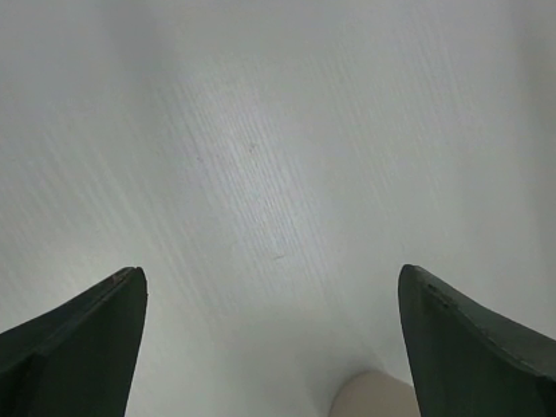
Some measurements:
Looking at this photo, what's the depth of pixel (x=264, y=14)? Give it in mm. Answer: ~291 mm
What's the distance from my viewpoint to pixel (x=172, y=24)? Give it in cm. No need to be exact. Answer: ~27 cm
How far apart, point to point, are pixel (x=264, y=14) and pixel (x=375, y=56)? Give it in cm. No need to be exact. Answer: ~8 cm
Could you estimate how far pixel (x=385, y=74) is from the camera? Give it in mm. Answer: ~333 mm
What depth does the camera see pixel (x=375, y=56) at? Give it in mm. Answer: ~328 mm
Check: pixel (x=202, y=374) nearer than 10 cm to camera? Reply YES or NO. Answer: NO
